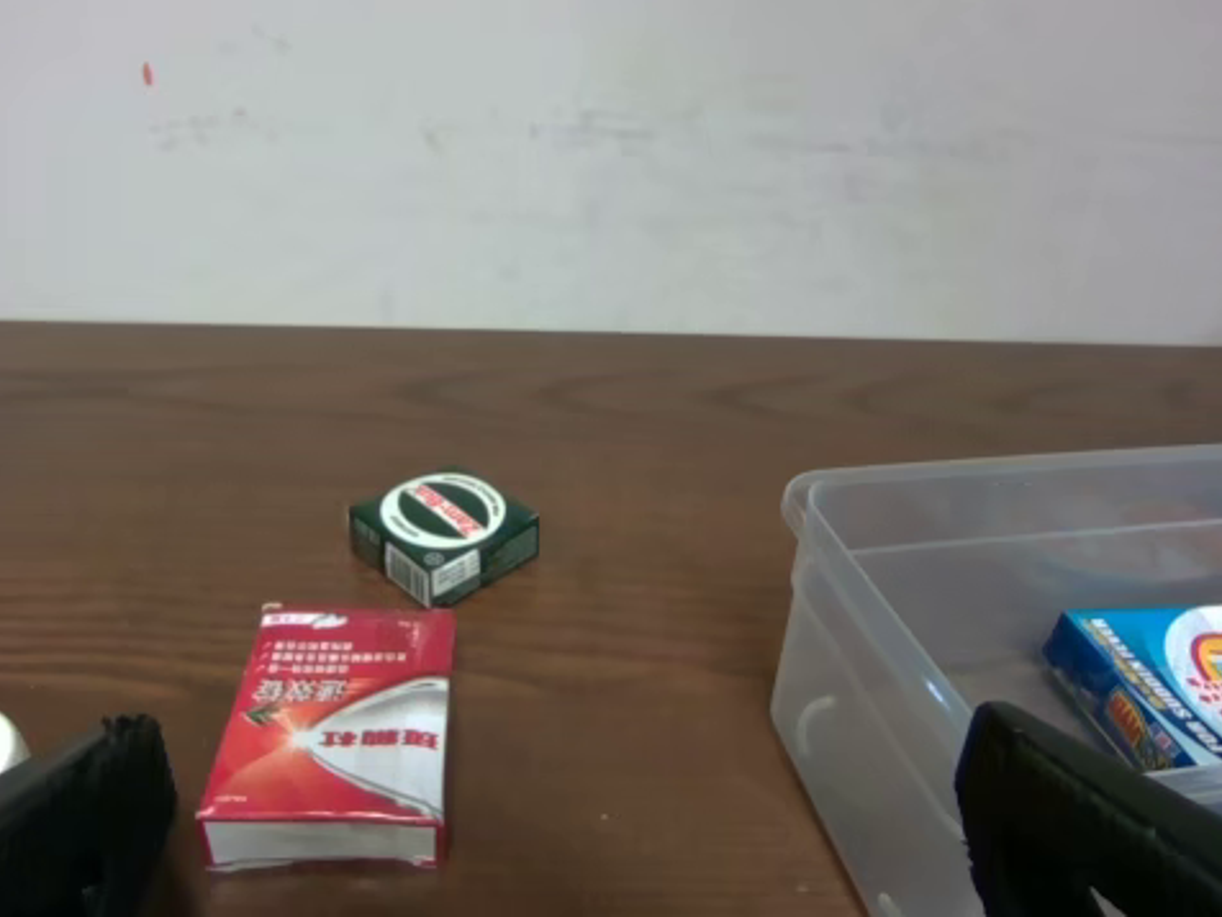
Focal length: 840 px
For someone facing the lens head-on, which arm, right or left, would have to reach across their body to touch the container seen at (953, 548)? right
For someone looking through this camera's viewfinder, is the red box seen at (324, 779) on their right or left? left
